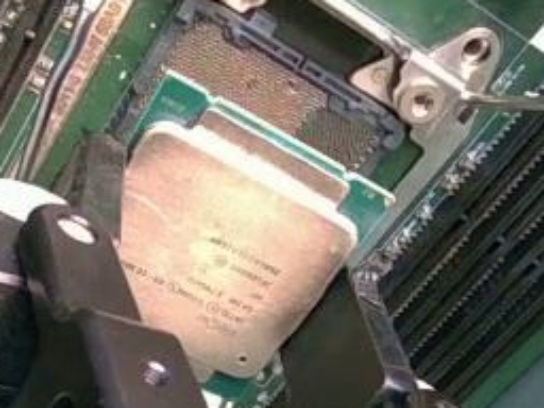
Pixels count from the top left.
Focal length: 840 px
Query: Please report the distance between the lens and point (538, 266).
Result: About 19.3 centimetres.
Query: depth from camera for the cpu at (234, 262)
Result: About 13.9 centimetres.
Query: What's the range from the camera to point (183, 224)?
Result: About 13.7 centimetres.
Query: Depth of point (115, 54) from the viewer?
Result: About 16.4 centimetres.
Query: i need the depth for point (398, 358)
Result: About 13.0 centimetres.
